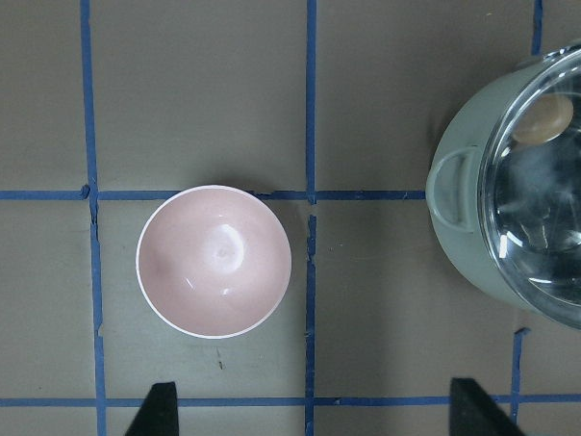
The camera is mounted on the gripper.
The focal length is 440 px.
In the eye-in-hand camera, the up/down gap between the gripper's aim and the pink bowl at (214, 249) is 0.4 cm up.
The vertical component of the tan egg's offset from the gripper axis, in the wrist image, is 13.7 cm up.
With respect to the gripper tips, the lateral displacement of the tan egg is 24.1 cm right.
